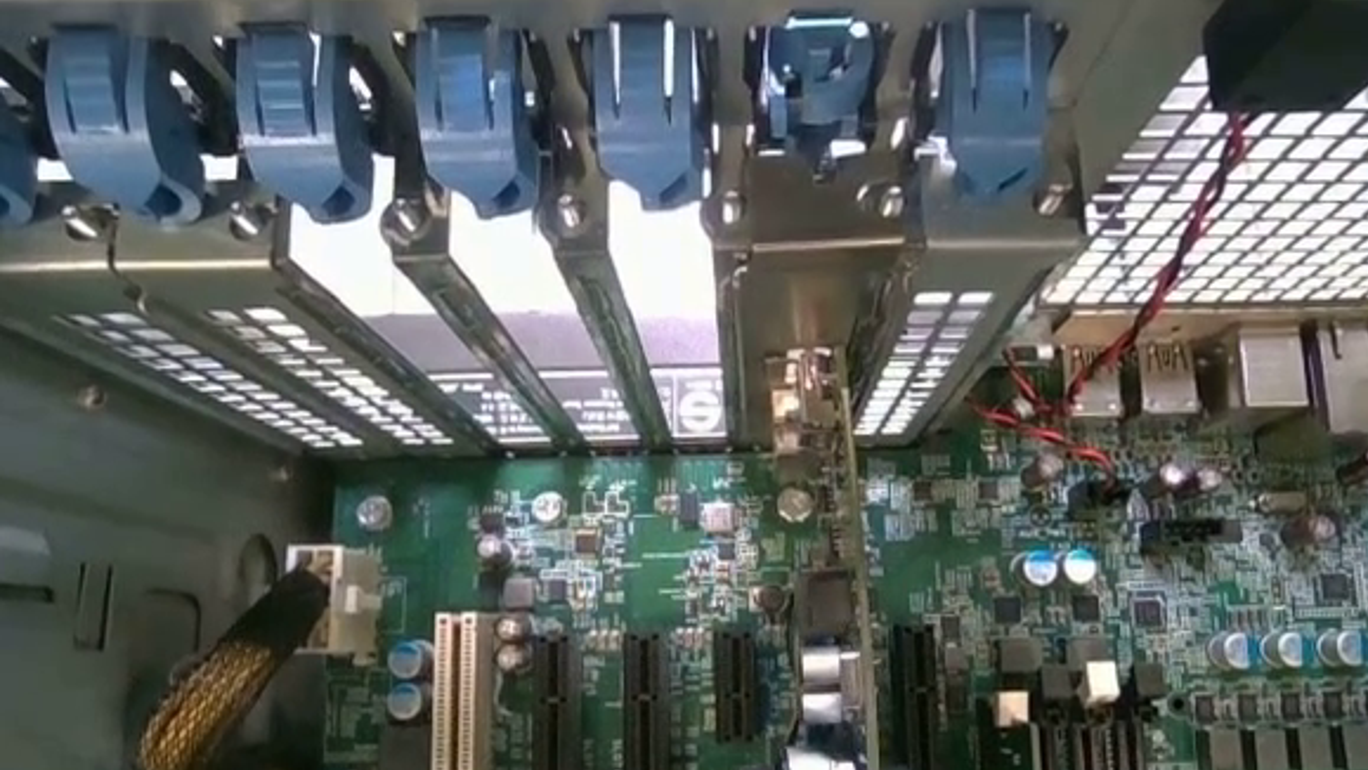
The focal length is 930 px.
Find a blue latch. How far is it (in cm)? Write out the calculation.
Location: (301, 124)
Edge pixels: (304, 29), (304, 206)
Apparent span = 206 - 29 = 177 px
True span ≈ 1.9 cm
Distance from the camera = focal length · true span / apparent span = 930 · 1.9 / 177 = 10.0 cm
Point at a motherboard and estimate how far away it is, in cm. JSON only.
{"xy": [1220, 669], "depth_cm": 21.6}
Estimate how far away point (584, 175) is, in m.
0.12
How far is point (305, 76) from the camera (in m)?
0.10
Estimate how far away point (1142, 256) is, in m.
0.17
